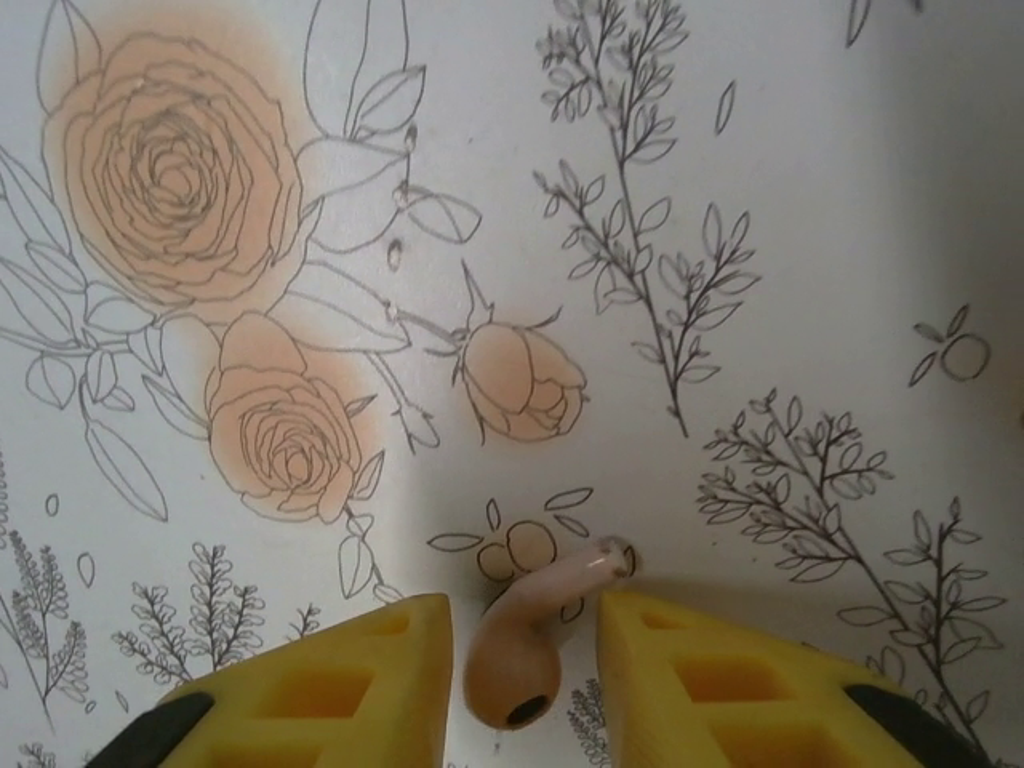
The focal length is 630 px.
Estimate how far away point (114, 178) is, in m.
0.091
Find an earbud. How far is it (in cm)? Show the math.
Position in the image: (514, 664)
Edge pixels: (482, 720), (583, 549)
Span in pixels = √((583 − 482)² + (720 − 549)²) = 199 px
Physical span ≈ 3.2 cm
Depth = focal length × physical span ÷ span in pixels = 630 × 3.2 ÷ 199 = 10.1 cm
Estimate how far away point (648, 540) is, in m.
0.093
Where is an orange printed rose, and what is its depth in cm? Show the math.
Position in the image: (168, 152)
Edge pixels: (83, 79), (287, 283)
Span in pixels = √((287 − 83)² + (283 − 79)²) = 288 px
Physical span ≈ 4.0 cm
Depth = focal length × physical span ÷ span in pixels = 630 × 4.0 ÷ 288 = 8.8 cm
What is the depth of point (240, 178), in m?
0.088
